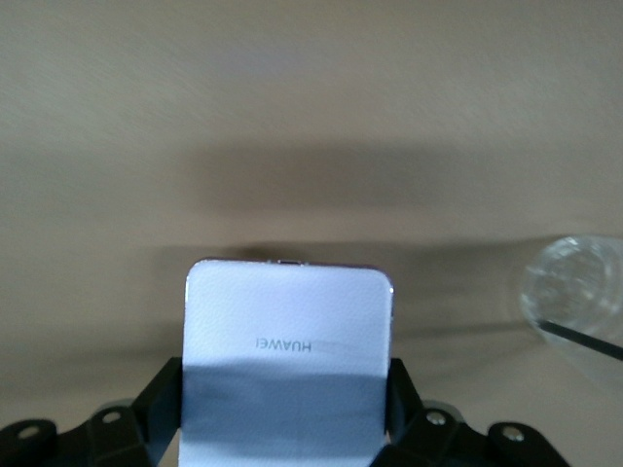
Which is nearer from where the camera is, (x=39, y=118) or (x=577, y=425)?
(x=39, y=118)

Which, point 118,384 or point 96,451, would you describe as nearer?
point 96,451

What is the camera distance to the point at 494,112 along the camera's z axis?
18.3 cm

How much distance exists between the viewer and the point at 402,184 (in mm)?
184

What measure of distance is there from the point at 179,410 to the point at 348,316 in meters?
0.073

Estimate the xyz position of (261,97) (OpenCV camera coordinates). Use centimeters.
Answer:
(-2.3, -6.0, 16.5)

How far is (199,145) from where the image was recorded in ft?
0.545

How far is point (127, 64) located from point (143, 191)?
5.3 cm

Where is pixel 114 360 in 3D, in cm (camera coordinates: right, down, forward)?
(-9.8, 6.2, 18.4)

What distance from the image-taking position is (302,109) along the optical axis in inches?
6.66

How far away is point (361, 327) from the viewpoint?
0.131 metres

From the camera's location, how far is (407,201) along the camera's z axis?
0.613ft

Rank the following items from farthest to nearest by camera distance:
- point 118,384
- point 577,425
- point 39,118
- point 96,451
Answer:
1. point 577,425
2. point 118,384
3. point 39,118
4. point 96,451

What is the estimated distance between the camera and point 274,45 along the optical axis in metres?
0.161

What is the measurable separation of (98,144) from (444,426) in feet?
0.550

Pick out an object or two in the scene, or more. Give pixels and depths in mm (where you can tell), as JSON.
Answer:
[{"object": "pale phone", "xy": [289, 330], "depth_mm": 131}, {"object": "clear plastic cup", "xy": [574, 302]}]

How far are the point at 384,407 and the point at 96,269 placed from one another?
0.456 feet

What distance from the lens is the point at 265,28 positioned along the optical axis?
0.159 metres
